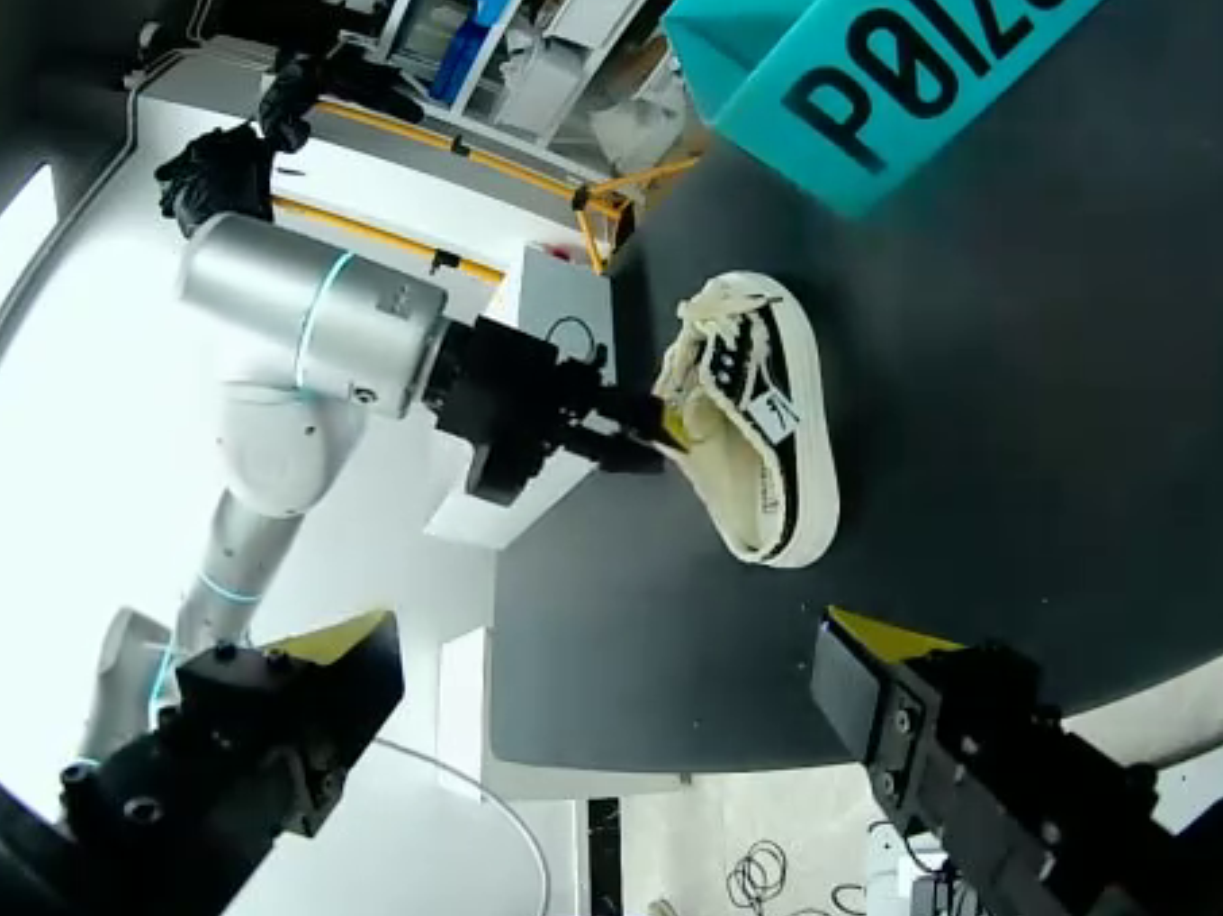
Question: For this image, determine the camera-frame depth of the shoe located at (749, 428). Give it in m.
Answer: 0.359 m, roughly.

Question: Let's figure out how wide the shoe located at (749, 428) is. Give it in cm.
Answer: Close to 11.2 cm.

